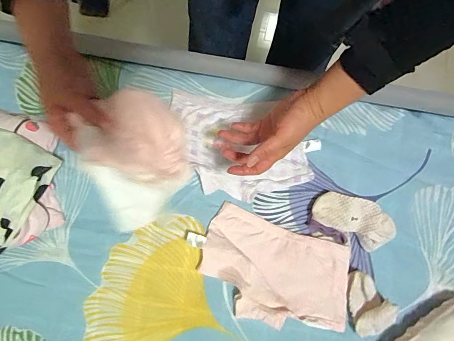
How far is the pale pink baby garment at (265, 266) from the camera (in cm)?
51.8
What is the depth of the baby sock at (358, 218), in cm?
51.8
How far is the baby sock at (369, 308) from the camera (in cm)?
50.0
